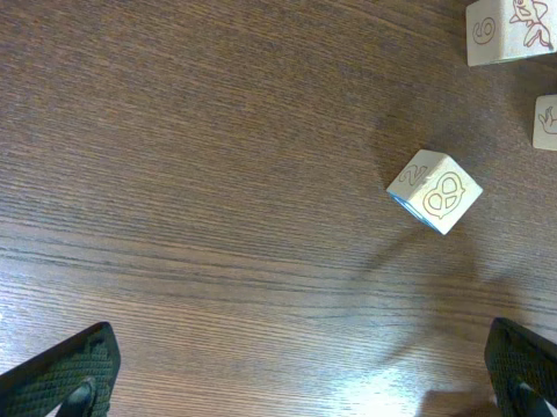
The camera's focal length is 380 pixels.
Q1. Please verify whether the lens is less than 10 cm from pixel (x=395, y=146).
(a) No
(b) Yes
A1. (a) No

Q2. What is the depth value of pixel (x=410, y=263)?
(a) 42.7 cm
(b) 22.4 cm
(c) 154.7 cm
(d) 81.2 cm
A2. (b) 22.4 cm

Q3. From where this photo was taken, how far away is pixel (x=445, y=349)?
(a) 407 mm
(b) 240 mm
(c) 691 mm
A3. (b) 240 mm

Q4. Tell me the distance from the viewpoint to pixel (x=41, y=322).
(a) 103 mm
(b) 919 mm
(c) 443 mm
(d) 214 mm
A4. (d) 214 mm

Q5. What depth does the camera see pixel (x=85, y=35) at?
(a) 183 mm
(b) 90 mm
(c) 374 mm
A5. (a) 183 mm

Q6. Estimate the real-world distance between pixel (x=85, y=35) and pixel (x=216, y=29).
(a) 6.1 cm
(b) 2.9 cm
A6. (a) 6.1 cm

